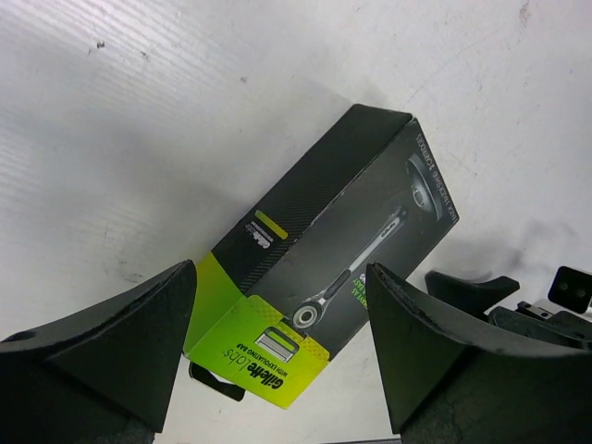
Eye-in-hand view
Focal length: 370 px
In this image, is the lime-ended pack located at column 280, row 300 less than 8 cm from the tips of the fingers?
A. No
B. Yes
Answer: B
